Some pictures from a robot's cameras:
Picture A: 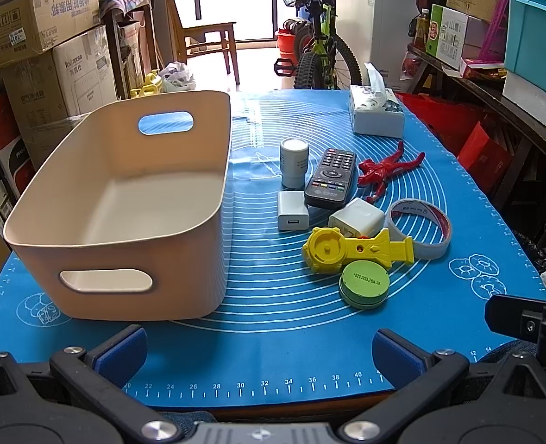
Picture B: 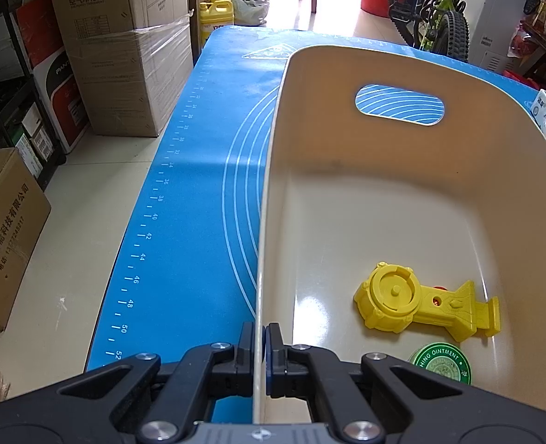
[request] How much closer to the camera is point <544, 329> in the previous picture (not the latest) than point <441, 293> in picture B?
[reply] 5.1 inches
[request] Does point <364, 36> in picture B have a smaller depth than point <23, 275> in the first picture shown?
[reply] nope
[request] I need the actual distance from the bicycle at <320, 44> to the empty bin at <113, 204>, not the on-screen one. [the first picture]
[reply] ~39.6 inches
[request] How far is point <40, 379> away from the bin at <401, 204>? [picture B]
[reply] ~29.6 inches
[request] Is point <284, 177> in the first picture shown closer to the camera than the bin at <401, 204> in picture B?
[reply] nope
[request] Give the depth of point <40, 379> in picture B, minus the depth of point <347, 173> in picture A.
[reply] 4.4 inches
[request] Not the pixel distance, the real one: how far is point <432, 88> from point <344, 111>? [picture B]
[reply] ~3.1 inches
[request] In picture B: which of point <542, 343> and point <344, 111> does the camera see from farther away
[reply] point <344, 111>
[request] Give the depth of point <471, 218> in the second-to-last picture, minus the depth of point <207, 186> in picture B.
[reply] 5.0 inches
